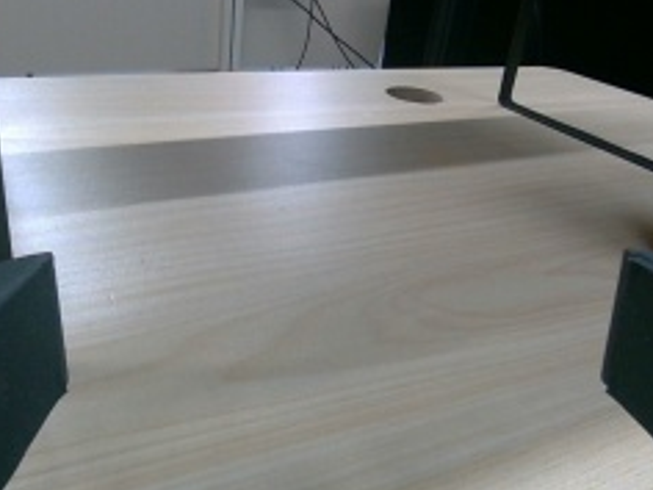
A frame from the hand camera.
Q1. Judging from the image, how far is point 195,137 from point 308,245 (inches)?
A1. 6.4 in

Q2. How much extra depth does point 463,153 have over point 493,424 (inches)?
A2. 9.8 in

Q3. How far away from the viewer does point 308,245 sit (inches)?
A3. 11.7 in

Q4. In terms of distance from the camera, does point 275,228 exceed point 195,137?
A4. No

Q5. Point 89,17 nearer to the lens than point 358,184?
A5. No

Q6. Give an estimate of the distance between point 493,424 and point 275,228. I need it in inches.
A6. 5.9 in

Q7. Please determine how far apart point 463,153 and point 89,17 are. I need it in inches.
A7. 43.3 in

